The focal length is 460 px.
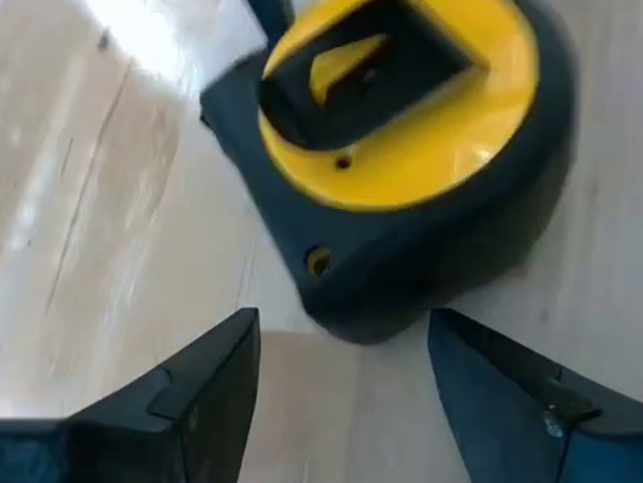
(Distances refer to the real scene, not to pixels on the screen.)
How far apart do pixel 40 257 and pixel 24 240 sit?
0.02 metres

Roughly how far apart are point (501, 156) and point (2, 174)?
247mm

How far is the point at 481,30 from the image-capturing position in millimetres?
87

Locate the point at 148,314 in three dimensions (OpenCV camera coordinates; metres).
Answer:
(-0.062, 0.026, 0.163)

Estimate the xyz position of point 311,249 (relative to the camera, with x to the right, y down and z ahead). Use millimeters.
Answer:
(-2, 2, 95)

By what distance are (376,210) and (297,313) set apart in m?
0.06

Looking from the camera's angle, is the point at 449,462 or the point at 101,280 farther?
the point at 101,280

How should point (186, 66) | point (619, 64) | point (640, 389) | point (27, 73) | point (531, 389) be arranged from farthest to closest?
point (27, 73) → point (186, 66) → point (619, 64) → point (640, 389) → point (531, 389)

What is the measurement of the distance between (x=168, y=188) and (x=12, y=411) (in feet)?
0.34

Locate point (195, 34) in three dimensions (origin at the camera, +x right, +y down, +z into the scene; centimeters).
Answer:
(-5.9, -9.6, 21.3)

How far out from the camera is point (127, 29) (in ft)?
0.77

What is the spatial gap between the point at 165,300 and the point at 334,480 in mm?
84

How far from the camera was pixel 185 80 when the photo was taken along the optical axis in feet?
0.67

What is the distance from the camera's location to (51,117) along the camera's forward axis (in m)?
0.23

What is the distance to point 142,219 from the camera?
181 mm

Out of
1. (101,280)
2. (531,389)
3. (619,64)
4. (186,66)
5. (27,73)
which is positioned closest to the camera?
(531,389)

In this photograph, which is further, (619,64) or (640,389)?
(619,64)

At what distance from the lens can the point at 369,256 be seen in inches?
3.48

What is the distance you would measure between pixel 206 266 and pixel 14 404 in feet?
0.31

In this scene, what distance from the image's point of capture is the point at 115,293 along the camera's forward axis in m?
0.17

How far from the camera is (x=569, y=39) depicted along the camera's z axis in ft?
0.47

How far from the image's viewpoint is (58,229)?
19.8 cm

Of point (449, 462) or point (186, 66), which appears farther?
point (186, 66)
